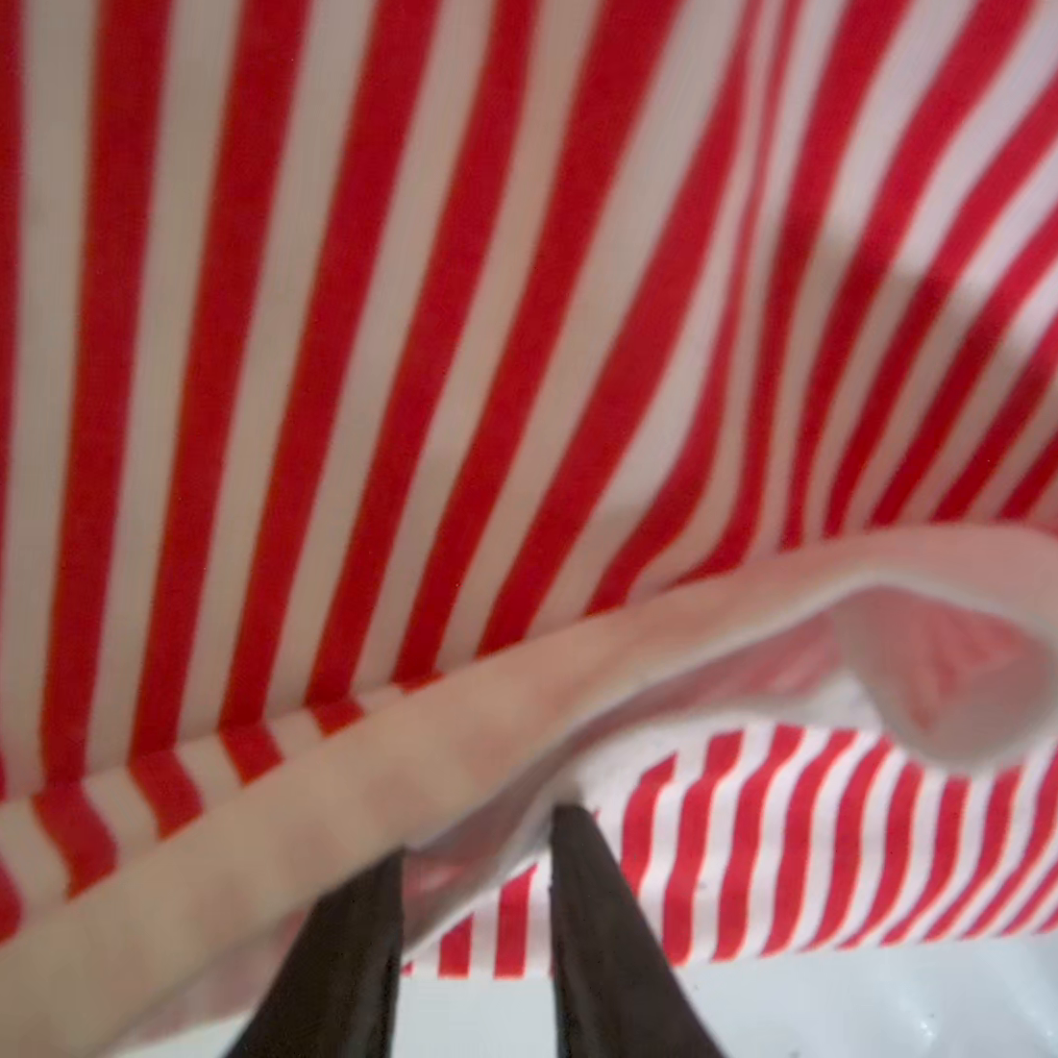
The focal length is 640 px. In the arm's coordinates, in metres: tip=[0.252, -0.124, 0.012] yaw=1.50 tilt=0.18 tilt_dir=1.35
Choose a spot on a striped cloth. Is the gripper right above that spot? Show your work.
Striped cloth: pixel (208, 310)
Going straight down, the gripper lands at: (469, 837)
Offset right in the picture ≈ -0.026 m
Offset up in the picture ≈ 0.071 m
Picture right, in the arm's axes = (cos(yaw), sin(yaw)) = (cos(1.50), sin(1.50)) = (0.071, 0.997)
Picture up, in the arm's axes = (-sin(yaw), cos(yaw)) = (-0.997, 0.071)
Move = offset right × picture right + offset up × picture up = -0.026 × (0.071, 0.997) + 0.071 × (-0.997, 0.071) = (-0.073, -0.021) m
Target = tip + move = (0.252, -0.124) + (-0.073, -0.021) = (0.179, -0.145) m
Length of the move = √((-0.073)² + (-0.021)²) = 0.076 m
Lined up (within 0.02 m)? 0.076 ≥ 0.02, so no
